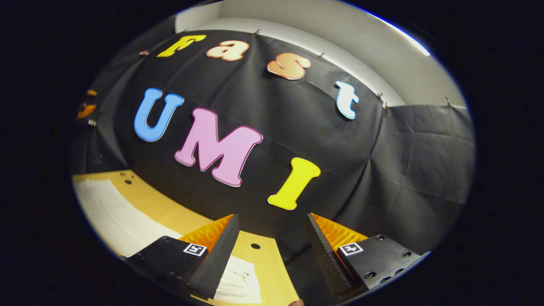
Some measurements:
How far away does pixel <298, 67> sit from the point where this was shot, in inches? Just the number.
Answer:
22.0
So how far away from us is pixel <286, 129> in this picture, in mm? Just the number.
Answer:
587
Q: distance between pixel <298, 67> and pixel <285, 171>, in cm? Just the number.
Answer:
61.2
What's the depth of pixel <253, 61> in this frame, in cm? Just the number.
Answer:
51.6
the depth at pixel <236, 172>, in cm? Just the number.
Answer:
59.2
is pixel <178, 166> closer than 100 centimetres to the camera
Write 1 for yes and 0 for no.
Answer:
1
